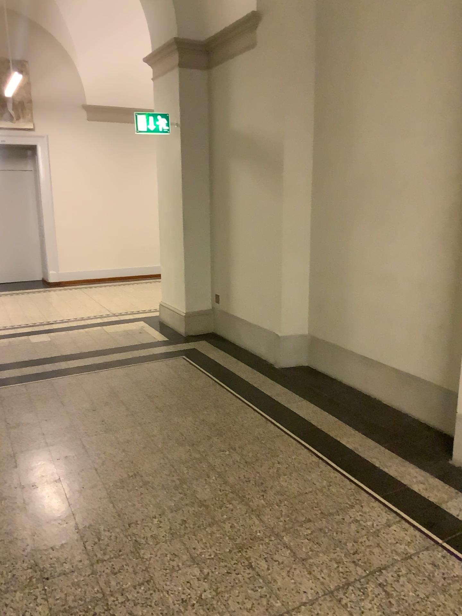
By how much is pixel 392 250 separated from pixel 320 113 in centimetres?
137

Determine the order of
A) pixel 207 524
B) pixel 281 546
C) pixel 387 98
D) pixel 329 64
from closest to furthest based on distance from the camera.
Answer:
pixel 281 546, pixel 207 524, pixel 387 98, pixel 329 64

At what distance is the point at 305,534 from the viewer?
236 cm

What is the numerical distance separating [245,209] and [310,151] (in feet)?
2.89

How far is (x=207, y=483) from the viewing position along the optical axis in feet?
9.12

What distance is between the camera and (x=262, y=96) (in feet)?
14.5

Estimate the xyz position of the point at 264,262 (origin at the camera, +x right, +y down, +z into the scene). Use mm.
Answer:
(314, -353, 4641)

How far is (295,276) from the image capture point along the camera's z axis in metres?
4.54

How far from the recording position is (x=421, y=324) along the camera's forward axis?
11.4 feet

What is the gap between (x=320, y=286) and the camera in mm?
4438

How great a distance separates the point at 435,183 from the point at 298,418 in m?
1.80

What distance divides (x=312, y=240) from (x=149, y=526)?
281 cm

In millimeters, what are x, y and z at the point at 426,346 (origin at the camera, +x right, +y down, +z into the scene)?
(1324, 306, 3459)

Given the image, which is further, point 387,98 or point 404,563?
point 387,98

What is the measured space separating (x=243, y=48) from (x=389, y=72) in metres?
1.79

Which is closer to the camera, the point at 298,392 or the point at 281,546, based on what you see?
the point at 281,546

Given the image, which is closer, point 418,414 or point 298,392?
point 418,414

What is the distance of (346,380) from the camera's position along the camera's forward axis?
4.23 m

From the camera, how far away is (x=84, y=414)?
11.9ft

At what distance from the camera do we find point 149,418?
357cm

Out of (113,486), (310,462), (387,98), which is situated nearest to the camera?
(113,486)

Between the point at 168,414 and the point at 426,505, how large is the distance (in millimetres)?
1806

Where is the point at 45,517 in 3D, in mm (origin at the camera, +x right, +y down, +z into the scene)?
(-897, 1052, 2490)
